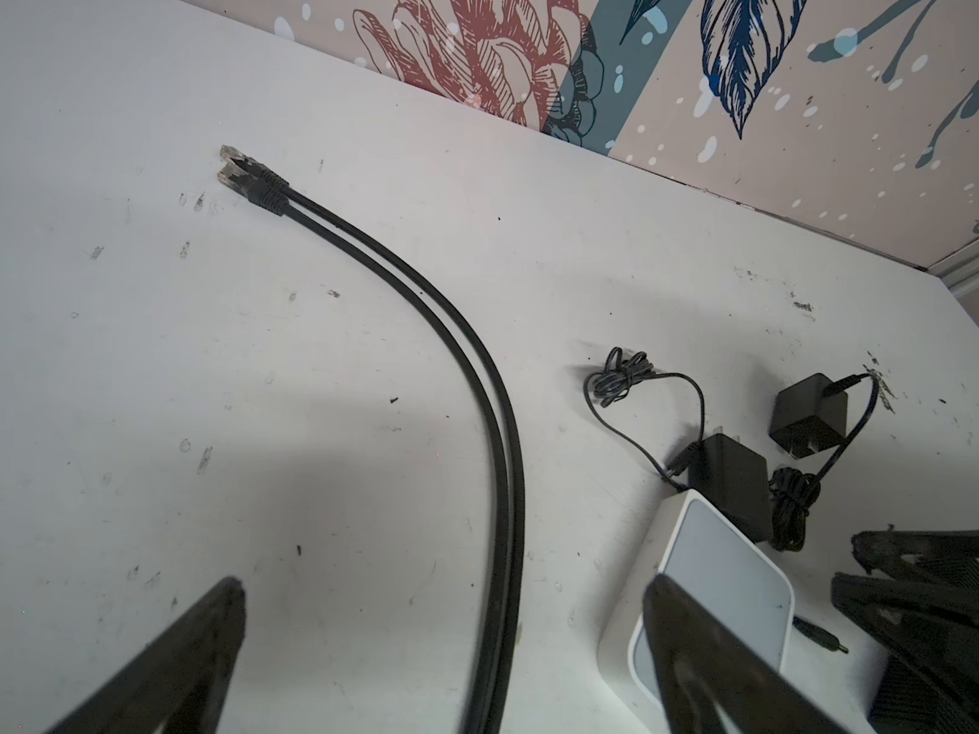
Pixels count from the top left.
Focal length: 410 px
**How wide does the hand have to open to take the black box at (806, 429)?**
5.8 cm

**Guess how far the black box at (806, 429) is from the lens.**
28.6 cm

